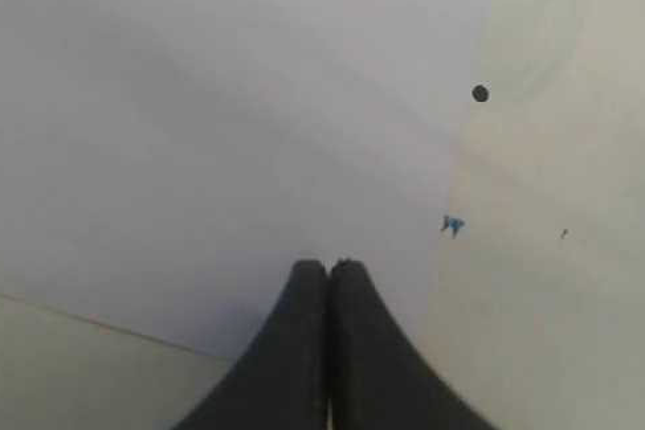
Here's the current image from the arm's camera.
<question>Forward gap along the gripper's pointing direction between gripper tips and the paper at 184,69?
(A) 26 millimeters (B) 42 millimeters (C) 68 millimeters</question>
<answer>A</answer>
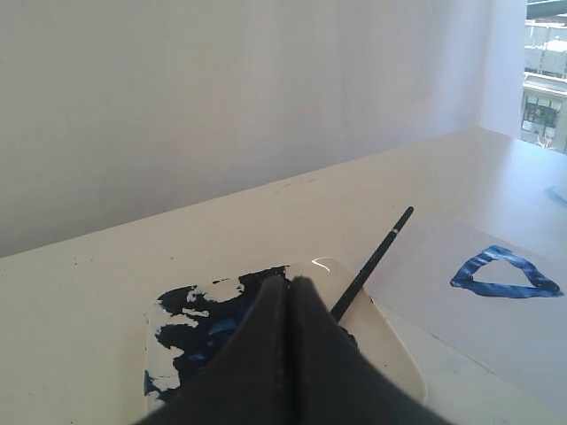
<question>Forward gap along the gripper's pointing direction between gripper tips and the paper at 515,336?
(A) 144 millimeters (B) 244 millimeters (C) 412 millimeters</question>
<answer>B</answer>
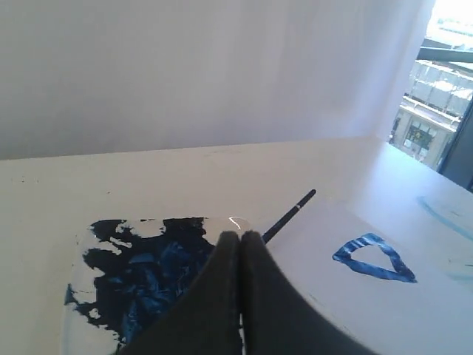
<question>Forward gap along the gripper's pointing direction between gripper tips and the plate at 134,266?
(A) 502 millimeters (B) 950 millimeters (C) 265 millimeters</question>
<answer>C</answer>
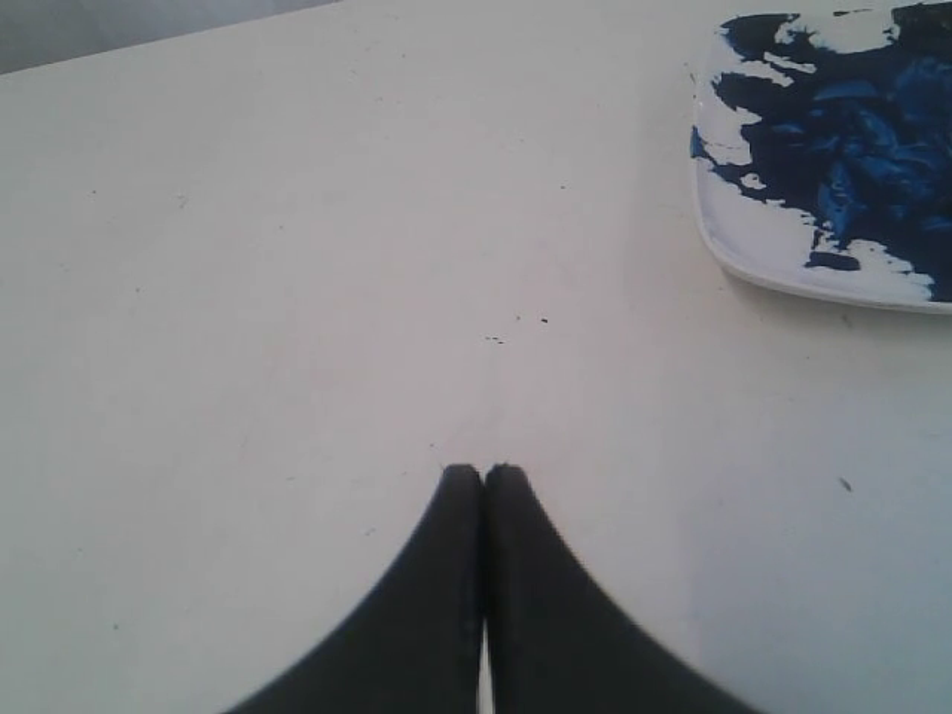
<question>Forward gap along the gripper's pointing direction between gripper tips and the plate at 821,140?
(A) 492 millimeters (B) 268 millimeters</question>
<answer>B</answer>
